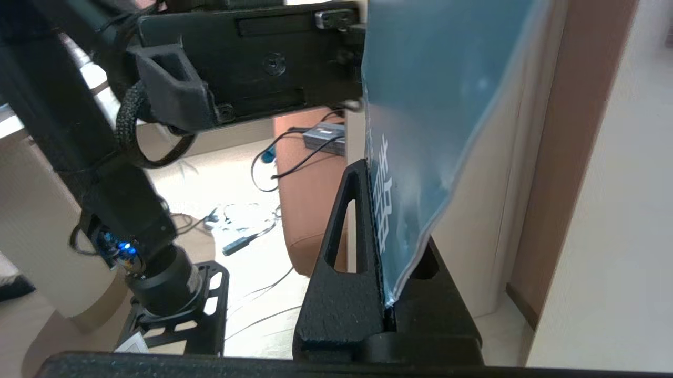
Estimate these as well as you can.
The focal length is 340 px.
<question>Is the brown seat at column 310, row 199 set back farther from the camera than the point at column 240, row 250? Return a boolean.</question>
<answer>False</answer>
